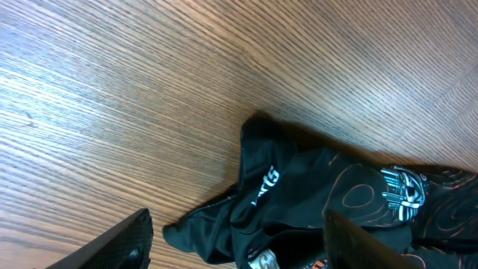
How far must the jaws travel forward to reach the level of the black garment seen at x=296, y=182? Roughly is fine. Reply in plain English.

It's 8 cm.

Which direction and how far sideways to align the fingertips with the black garment seen at x=296, y=182? Roughly is fine. Reply in plain English.

Just about 4 cm right.

